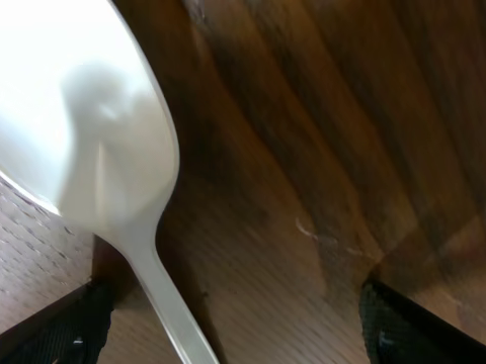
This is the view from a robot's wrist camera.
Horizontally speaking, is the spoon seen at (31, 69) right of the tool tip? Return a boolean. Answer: false
